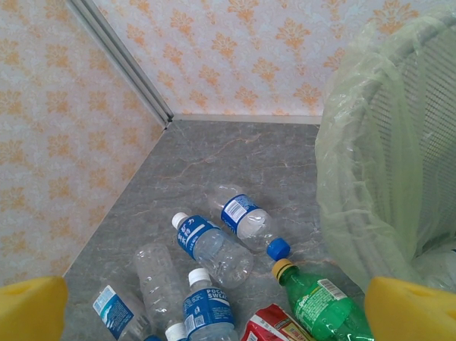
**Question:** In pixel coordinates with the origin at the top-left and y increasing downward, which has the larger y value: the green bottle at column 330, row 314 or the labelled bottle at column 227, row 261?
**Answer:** the green bottle

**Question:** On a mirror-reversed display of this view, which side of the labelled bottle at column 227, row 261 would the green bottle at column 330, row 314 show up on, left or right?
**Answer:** left

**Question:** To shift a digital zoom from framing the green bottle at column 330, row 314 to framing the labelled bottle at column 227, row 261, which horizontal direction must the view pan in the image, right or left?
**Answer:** left

